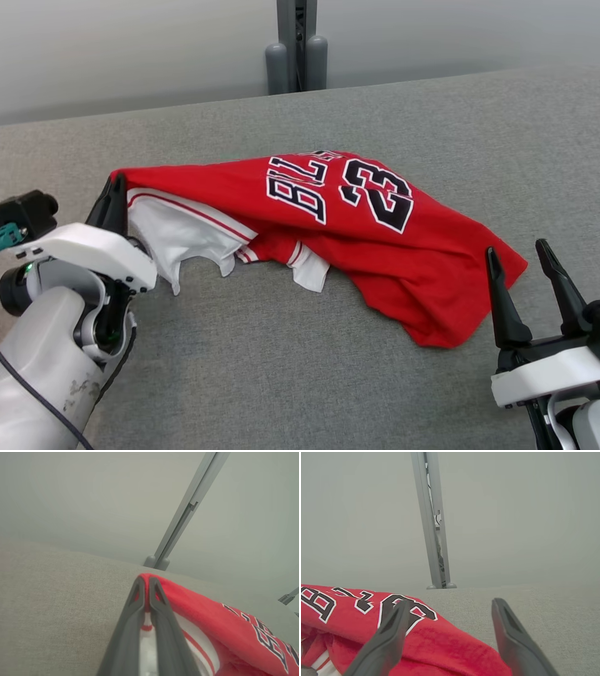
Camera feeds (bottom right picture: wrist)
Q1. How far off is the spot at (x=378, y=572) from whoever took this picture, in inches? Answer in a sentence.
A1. In this image, the depth of the spot at (x=378, y=572) is roughly 29.5 inches.

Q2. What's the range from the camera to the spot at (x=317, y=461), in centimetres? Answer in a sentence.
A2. The spot at (x=317, y=461) has a depth from the camera of 63.3 centimetres.

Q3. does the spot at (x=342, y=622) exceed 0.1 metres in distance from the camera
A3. Yes.

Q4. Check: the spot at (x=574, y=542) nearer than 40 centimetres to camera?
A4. No.

